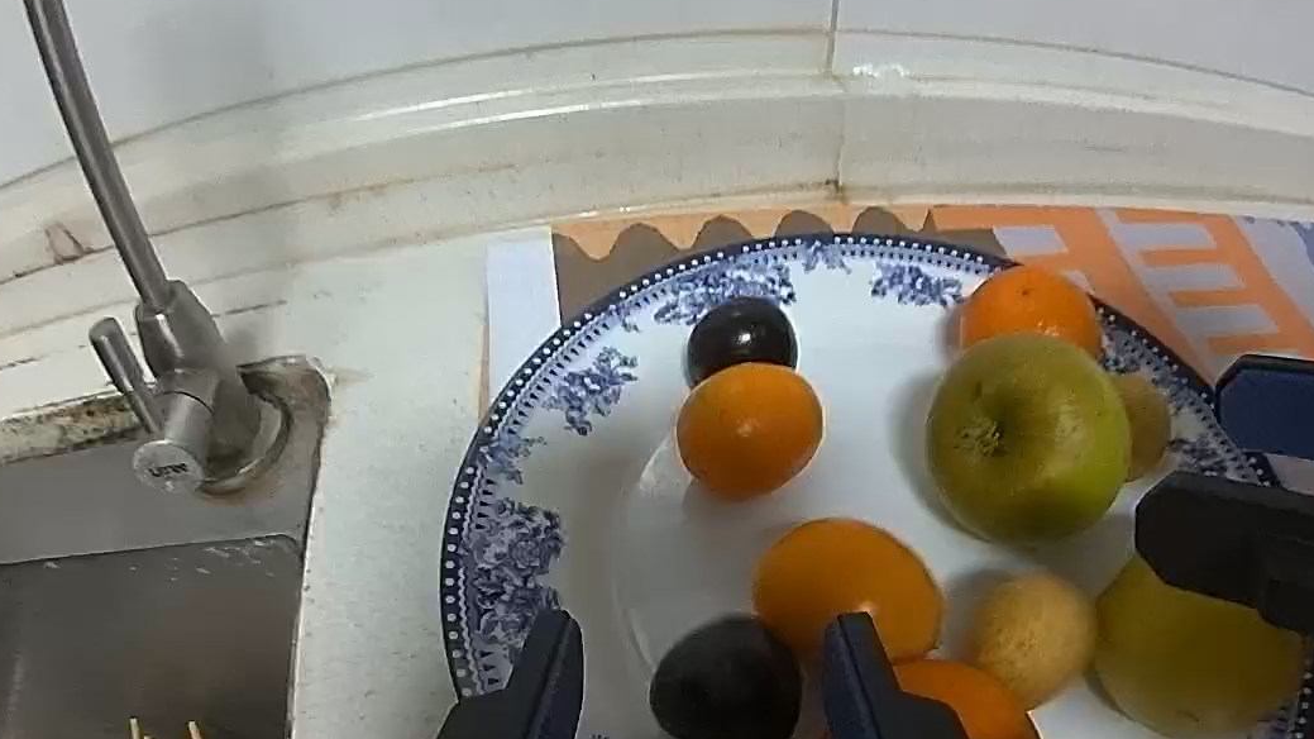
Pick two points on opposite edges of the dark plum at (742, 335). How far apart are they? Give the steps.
True span ≈ 2.8 cm
Edges: (687, 346), (791, 327)
Apparent span = √((791 − 687)² + (346 − 327)²) = 106 px
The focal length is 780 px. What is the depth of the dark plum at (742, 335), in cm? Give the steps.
Depth = focal length × true span ÷ apparent span = 780 × 2.8 ÷ 106 = 20.6 cm
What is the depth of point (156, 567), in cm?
19.3
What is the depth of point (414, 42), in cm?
22.6
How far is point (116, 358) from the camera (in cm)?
14.8
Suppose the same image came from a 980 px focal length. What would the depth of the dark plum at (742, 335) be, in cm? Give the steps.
Depth = focal length × true span ÷ apparent span = 980 × 2.8 ÷ 106 = 25.9 cm
